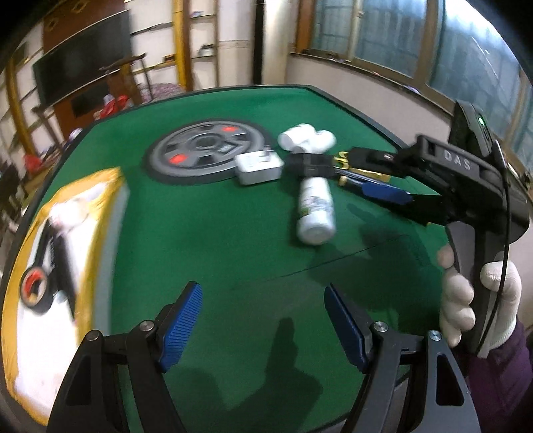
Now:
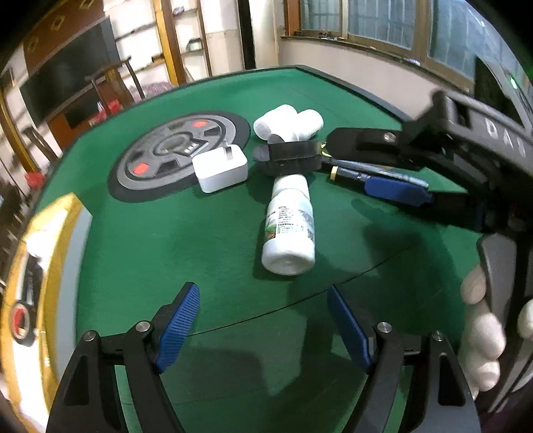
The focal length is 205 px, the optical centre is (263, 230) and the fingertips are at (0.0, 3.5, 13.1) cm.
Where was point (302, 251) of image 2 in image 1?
[328, 224]
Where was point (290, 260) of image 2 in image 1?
[320, 230]
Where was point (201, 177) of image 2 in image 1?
[243, 172]
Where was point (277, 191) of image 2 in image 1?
[306, 187]
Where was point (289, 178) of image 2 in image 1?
[315, 179]
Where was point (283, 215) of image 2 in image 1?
[315, 201]
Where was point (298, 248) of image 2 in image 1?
[326, 222]
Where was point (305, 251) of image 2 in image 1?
[330, 225]
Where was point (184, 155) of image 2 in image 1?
[220, 153]
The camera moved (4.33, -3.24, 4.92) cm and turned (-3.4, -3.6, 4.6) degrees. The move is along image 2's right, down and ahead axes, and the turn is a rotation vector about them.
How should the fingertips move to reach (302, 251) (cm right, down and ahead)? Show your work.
Same point in image 1: (328, 224)
Lens distortion: small
Corrected for the turn = (328, 224) rotated by (3.4, 3.6, -4.6) degrees = (342, 206)
Shift in y = 206 − 251 = -45 px
Pixels from centre = 206 − 230 = -24 px
Depth = (focal length × move down − pixels from centre × move ahead) ÷ shift = (205 × (-3.24) − (-24) × 4.92) ÷ (-45) = (-664.2 − (-118.08)) ÷ (-45) = -546.12 ÷ (-45) = 12.1 cm
Right of the camera = (x − centre x) × depth ÷ focal length = (302 − 263) × 12.1 ÷ 205 = 2.3 cm
Down from the camera = (y − centre y) × depth ÷ focal length = (251 − 230) × 12.1 ÷ 205 = 1.2 cm
From the fingertips = (right, down, depth) − fingertips = (2.3, 1.2, 12.1) − (0.0, 3.5, 13.1) = (2.3, -2.3, -1.0) cm
If I closed now, would that point be between the fingertips? no
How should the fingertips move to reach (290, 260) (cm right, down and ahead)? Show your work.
Same point in image 1: (320, 230)
Lens distortion: small
Corrected for the turn = (320, 230) rotated by (3.4, 3.6, -4.6) degrees = (334, 213)
Shift in y = 213 − 260 = -47 px
Pixels from centre = 213 − 230 = -17 px
Depth = (focal length × move down − pixels from centre × move ahead) ÷ shift = (205 × (-3.24) − (-17) × 4.92) ÷ (-47) = (-664.2 − (-83.64)) ÷ (-47) = -580.56 ÷ (-47) = 12.4 cm
Right of the camera = (x − centre x) × depth ÷ focal length = (290 − 263) × 12.4 ÷ 205 = 1.6 cm
Down from the camera = (y − centre y) × depth ÷ focal length = (260 − 230) × 12.4 ÷ 205 = 1.8 cm
From the fingertips = (right, down, depth) − fingertips = (1.6, 1.8, 12.4) − (0.0, 3.5, 13.1) = (1.6, -1.7, -0.7) cm
If I closed now, would that point be between the fingertips? maybe
